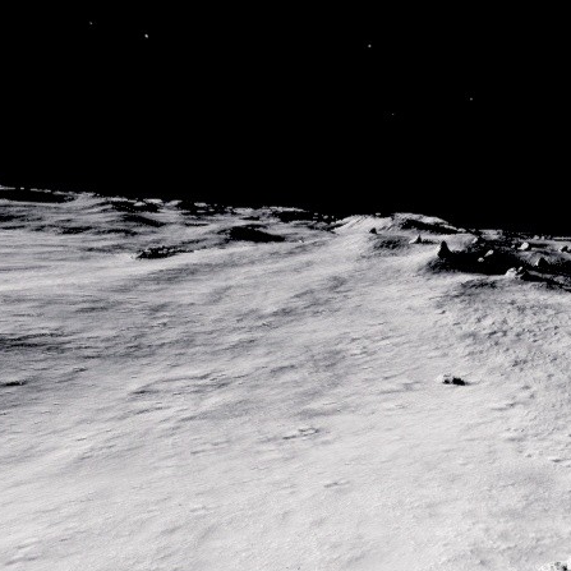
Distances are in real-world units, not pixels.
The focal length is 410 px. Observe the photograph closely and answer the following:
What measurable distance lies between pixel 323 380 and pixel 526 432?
549 inches

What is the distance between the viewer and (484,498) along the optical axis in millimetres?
11619

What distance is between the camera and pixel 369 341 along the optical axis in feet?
125

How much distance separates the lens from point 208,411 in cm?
2300

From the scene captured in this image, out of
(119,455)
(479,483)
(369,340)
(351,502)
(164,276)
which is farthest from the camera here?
(164,276)

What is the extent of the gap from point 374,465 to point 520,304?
43408 millimetres

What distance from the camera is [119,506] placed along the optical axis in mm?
12721

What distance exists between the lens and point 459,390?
2473 cm

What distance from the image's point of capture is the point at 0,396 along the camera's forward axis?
80.0 feet

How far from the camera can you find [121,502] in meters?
13.0

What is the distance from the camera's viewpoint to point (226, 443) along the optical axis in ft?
58.7

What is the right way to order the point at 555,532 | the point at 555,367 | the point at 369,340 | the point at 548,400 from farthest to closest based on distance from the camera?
1. the point at 369,340
2. the point at 555,367
3. the point at 548,400
4. the point at 555,532

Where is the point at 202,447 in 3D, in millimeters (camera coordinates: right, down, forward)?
(-3662, 7250, 17620)

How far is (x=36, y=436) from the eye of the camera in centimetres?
1990

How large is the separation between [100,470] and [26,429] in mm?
7596

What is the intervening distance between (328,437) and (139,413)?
1142 cm

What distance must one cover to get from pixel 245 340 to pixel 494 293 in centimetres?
3854

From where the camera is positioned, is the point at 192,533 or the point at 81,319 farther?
the point at 81,319

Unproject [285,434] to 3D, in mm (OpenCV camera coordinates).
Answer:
(11, 7054, 18584)

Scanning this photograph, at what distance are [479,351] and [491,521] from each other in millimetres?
24385

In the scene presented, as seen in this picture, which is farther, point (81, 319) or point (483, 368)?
point (81, 319)

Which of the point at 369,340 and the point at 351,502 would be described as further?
the point at 369,340

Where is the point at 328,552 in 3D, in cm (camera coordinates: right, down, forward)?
(107, 656, 949)
